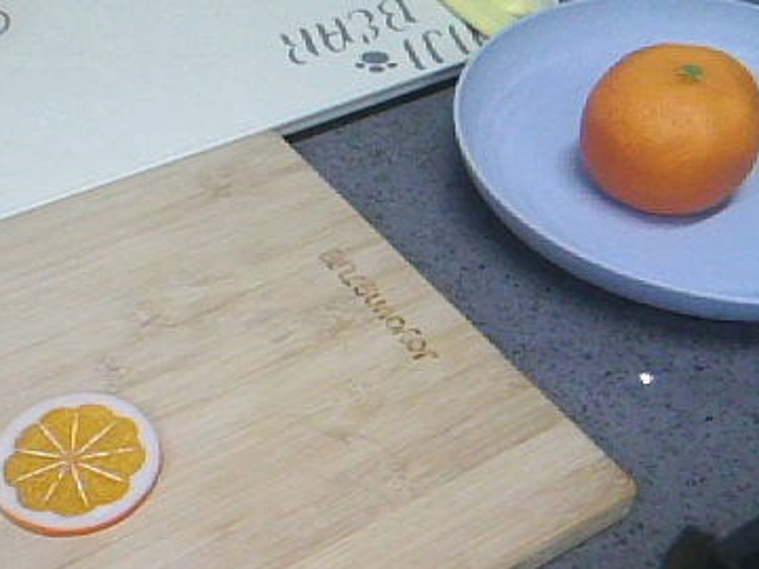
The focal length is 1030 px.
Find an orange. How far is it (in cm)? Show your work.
Position in the image: (673, 114)
Edges: (673, 45), (673, 213)
Size in the image = 213 - 45 = 168 px
Physical size ~ 6.8 cm
Distance = focal length * physical size / size in the image = 1030 * 6.8 / 168 = 41.7 cm
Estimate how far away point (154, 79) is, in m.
0.520
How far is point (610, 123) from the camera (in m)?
0.428
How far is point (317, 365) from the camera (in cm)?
38.0
